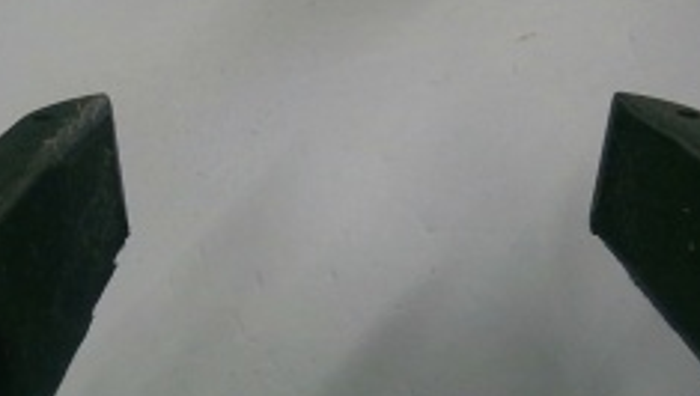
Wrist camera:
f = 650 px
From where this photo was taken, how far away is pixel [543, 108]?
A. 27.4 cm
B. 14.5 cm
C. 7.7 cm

B

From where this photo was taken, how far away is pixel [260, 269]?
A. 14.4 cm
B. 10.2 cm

A

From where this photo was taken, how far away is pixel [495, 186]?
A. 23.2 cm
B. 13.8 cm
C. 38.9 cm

B

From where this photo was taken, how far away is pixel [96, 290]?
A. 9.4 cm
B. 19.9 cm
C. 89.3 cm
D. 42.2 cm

A

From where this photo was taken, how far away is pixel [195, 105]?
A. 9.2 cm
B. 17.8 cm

B

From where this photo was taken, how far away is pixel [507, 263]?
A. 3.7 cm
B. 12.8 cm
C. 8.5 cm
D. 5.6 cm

B

